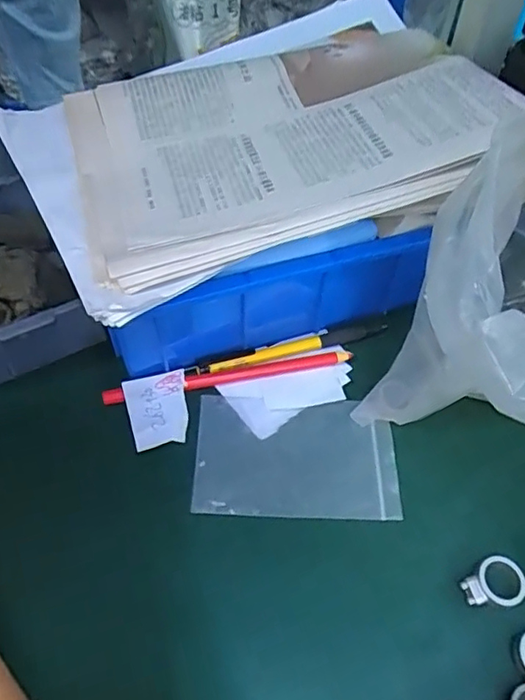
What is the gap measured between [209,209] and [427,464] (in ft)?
0.686

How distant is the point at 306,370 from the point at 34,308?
7.30 inches

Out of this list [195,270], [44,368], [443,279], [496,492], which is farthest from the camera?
[44,368]

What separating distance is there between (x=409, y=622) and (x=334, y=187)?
24.6 centimetres

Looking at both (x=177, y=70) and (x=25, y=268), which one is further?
(x=177, y=70)

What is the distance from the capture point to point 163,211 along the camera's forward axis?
0.335m

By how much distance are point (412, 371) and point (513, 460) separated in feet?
0.278

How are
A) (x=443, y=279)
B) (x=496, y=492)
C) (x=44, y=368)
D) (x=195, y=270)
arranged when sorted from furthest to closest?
1. (x=44, y=368)
2. (x=496, y=492)
3. (x=195, y=270)
4. (x=443, y=279)

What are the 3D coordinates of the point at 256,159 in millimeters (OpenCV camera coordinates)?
(-4, -121, 353)

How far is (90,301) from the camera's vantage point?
1.010 ft

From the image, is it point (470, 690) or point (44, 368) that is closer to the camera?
point (470, 690)

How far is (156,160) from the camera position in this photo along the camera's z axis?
1.203ft

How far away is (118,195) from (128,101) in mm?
110

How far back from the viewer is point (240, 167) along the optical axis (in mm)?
349

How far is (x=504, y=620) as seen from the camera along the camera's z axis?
0.993 ft

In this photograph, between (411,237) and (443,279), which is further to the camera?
(411,237)

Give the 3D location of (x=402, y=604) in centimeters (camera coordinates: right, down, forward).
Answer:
(7.7, 14.0, 31.2)

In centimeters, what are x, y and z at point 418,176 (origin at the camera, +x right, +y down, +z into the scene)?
(8.9, -10.0, 31.8)

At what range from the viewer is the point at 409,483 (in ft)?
1.145

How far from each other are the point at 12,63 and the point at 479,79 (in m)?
2.660

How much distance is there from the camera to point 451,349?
0.266m

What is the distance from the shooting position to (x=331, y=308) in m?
0.396

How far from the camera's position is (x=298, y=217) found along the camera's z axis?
31.5 centimetres
